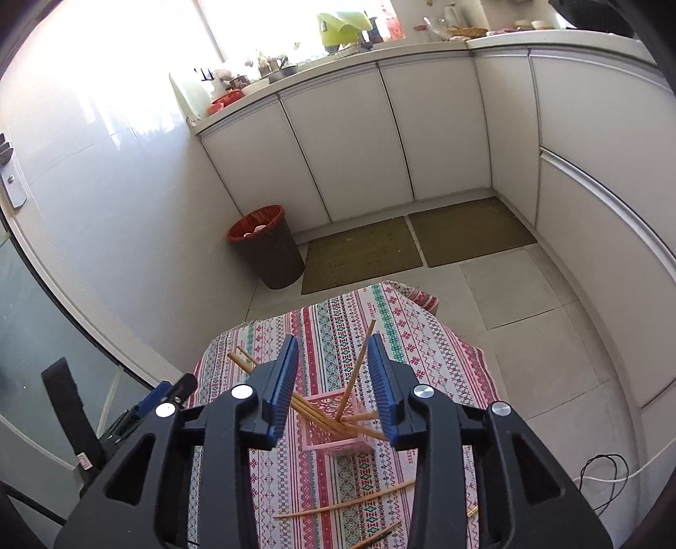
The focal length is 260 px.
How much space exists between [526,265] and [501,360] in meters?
0.405

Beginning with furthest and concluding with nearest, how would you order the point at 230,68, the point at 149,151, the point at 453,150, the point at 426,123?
the point at 230,68 → the point at 453,150 → the point at 426,123 → the point at 149,151

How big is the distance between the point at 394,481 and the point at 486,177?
1225mm

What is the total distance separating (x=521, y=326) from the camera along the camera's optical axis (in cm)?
62.0

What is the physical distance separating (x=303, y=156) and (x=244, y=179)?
0.298 metres

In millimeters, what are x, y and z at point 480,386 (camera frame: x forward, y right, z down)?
(341, 233, 170)

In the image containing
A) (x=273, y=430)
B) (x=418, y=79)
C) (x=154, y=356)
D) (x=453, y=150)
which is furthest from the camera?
(x=453, y=150)

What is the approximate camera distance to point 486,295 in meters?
0.747

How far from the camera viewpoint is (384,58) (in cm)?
70.1

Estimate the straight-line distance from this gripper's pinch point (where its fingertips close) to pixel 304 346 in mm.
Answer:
406

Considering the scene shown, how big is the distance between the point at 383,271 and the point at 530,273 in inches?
22.45

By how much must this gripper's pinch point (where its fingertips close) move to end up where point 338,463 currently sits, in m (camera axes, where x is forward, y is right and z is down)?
(0.200, 0.006, 0.248)

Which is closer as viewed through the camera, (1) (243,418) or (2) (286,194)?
(1) (243,418)

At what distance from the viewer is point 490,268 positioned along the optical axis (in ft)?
2.679

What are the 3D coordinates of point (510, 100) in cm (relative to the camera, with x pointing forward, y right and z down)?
(57.5, 60.2, -61.1)

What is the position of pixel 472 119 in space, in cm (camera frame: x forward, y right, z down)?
(82.4, 58.2, -66.8)

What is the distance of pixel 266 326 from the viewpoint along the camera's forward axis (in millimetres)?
594

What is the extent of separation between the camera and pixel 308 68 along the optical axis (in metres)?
1.078

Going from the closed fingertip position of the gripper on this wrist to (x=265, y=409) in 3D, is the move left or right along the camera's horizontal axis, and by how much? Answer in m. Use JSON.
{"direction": "left", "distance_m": 0.022}

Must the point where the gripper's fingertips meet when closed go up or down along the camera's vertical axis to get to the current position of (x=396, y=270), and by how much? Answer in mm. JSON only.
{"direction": "up", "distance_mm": 71}

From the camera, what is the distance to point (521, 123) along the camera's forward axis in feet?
1.912

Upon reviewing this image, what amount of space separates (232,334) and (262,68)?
4.915ft

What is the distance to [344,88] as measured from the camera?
79.7cm

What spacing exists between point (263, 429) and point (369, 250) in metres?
1.089

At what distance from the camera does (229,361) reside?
0.560 meters

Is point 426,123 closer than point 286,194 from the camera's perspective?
Yes

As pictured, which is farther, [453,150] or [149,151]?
[453,150]
